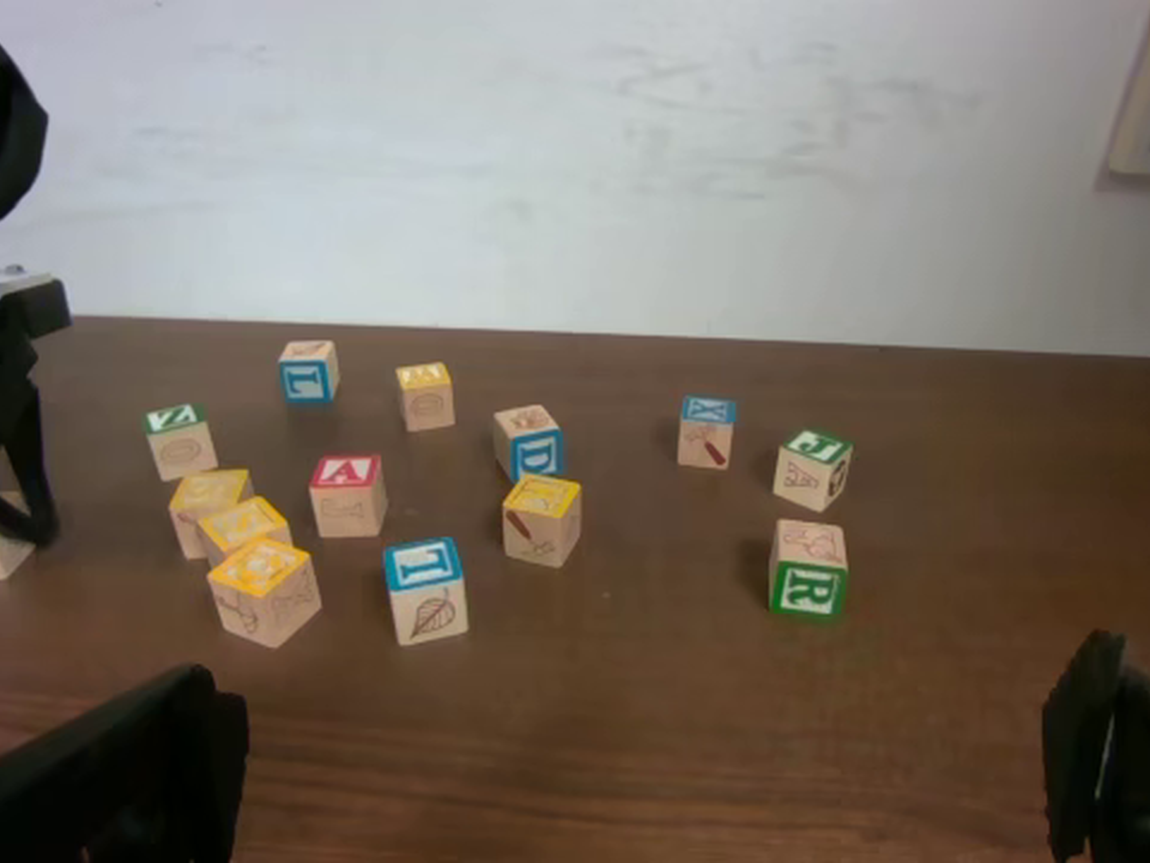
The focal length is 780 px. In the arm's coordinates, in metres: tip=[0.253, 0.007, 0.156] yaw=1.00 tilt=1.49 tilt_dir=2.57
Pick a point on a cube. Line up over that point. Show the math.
Cube: at (262, 583)
Spot straight below the gripper: below the image
Gap right in the image ≈ -0.141 m
Gap up in the image ≈ 0.179 m
Image right, in the arm's axes = (cos(yaw), sin(yaw)) = (cos(1.00), sin(1.00)) = (0.540, 0.841)
Image up, in the arm's axes = (-sin(yaw), cos(yaw)) = (-0.841, 0.540)
Move = gap right * image right + gap up * image up = -0.141 * (0.540, 0.841) + 0.179 * (-0.841, 0.540) = (-0.227, -0.022) m
Goal = tip + move = (0.253, 0.007) + (-0.227, -0.022) = (0.026, -0.015) m
Length of the move = sqrt((-0.227)^2 + (-0.022)^2) = 0.228 m
Lined up before the move (within 0.02 m)? 0.228 >= 0.02, so no
